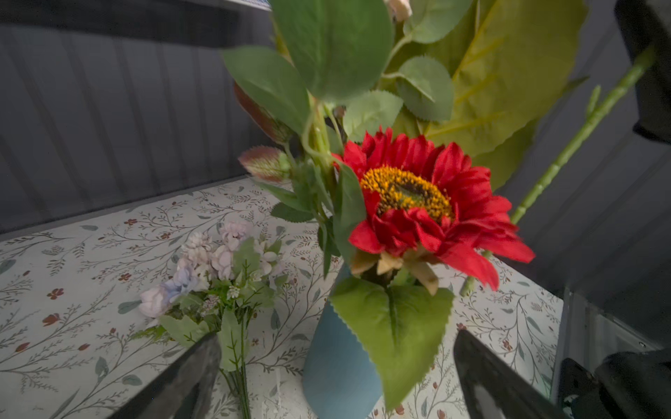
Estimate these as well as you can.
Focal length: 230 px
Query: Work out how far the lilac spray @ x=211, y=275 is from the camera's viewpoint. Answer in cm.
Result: 30.0 cm
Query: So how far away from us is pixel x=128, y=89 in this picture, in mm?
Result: 412 mm
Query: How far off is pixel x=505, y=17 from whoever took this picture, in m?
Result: 0.116 m
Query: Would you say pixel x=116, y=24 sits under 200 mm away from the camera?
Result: no
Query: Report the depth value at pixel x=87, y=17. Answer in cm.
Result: 34.4 cm
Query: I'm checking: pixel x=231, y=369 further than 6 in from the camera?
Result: yes
